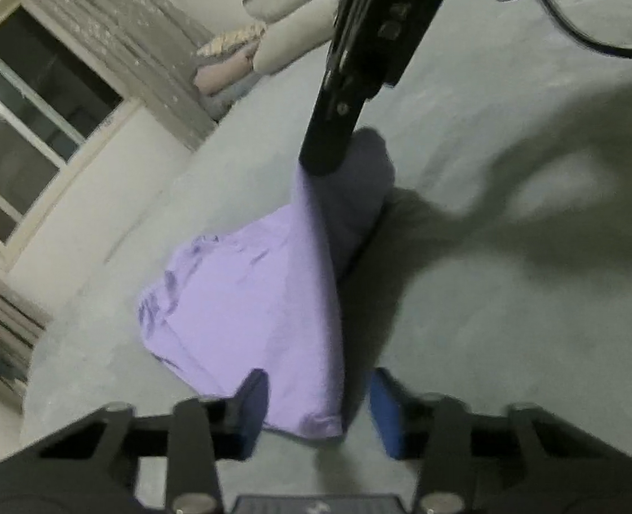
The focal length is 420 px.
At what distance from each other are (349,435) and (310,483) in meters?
0.03

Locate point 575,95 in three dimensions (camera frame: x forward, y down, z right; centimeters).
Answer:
(19.9, -9.7, 15.2)

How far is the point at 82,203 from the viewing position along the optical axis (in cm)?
236.3

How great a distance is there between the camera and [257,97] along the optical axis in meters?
1.31

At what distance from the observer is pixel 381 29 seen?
0.349 feet

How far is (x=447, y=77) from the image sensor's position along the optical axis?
0.35m

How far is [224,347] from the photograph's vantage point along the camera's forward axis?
0.894 ft

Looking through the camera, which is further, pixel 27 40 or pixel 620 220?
pixel 27 40

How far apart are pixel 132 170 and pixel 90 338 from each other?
2119 mm

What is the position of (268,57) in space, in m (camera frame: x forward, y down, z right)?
(1.446, -0.749, -0.177)

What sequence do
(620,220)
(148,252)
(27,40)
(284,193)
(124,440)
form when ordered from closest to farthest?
(124,440), (620,220), (284,193), (148,252), (27,40)

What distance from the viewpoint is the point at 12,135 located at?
2188 millimetres

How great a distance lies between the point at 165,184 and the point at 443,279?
2.72 m

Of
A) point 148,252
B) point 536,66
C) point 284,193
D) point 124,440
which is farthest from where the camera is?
point 148,252

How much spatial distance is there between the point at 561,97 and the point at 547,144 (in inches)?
1.83

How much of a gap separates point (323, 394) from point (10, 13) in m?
3.42

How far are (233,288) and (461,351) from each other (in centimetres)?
21.4

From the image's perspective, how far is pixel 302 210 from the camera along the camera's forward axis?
0.20m

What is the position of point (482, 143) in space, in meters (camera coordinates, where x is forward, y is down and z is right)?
(0.234, -0.069, 0.100)

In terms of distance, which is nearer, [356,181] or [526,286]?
[526,286]

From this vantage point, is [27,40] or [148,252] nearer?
[148,252]

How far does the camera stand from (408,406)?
10.1 centimetres

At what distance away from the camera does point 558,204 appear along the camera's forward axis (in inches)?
6.35
